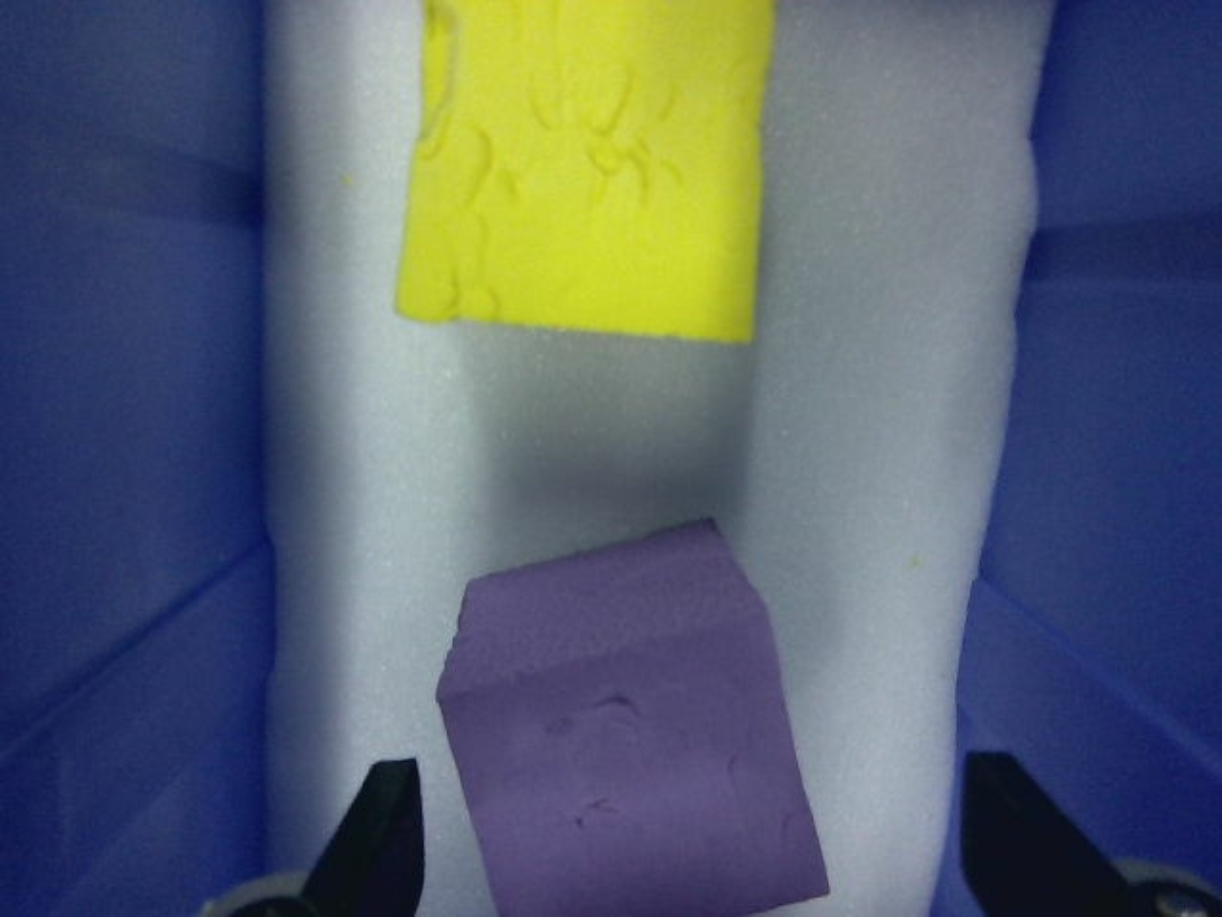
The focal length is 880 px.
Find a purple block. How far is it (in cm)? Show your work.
Location: (640, 746)
Opposite edges: (462, 786), (784, 703)
Apparent size = √((784 - 462)² + (786 - 703)²) = 333 px
Real size ≈ 5.9 cm
Depth = focal length × real size / apparent size = 880 × 5.9 / 333 = 15.6 cm
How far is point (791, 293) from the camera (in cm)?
20.6
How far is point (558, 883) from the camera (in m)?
0.161
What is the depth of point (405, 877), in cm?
13.1
